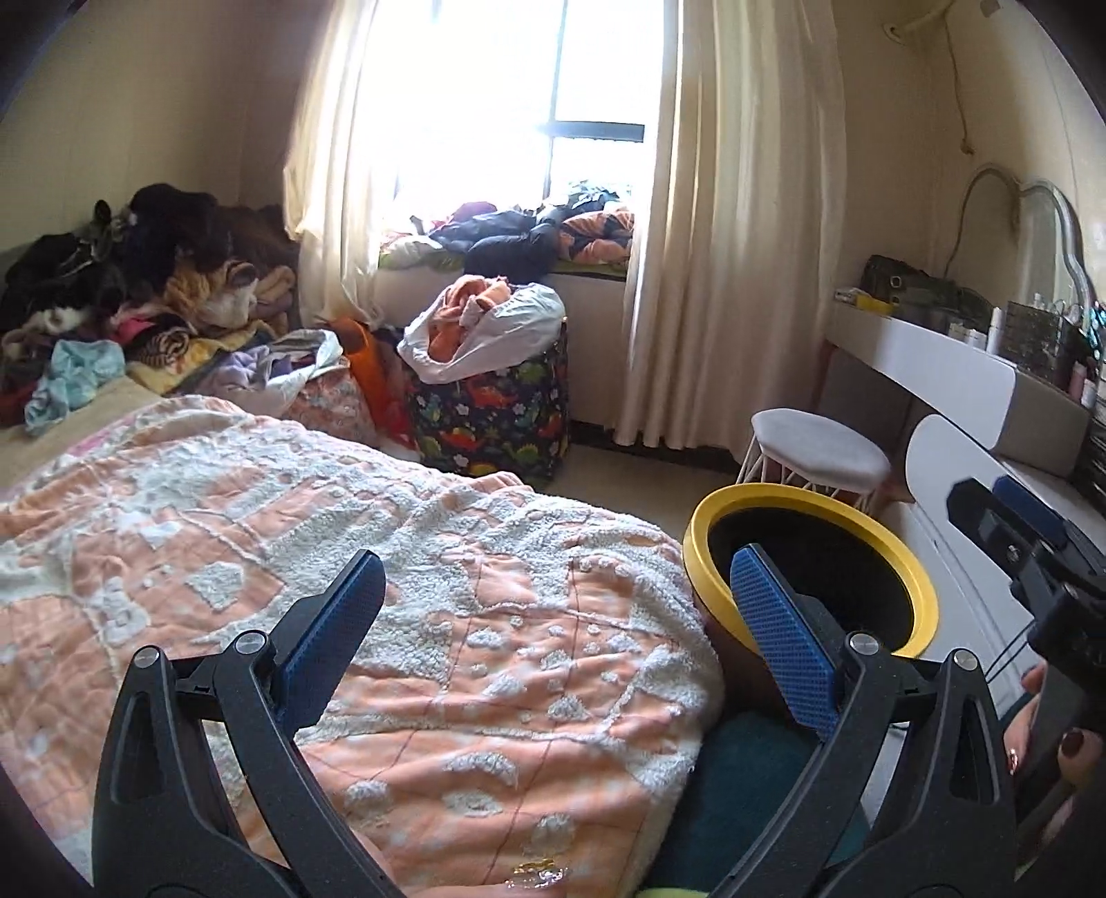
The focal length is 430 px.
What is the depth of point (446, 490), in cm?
39.9
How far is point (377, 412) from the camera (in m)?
1.56
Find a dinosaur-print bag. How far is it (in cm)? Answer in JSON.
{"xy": [504, 419], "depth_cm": 119.8}
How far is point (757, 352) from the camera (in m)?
1.24
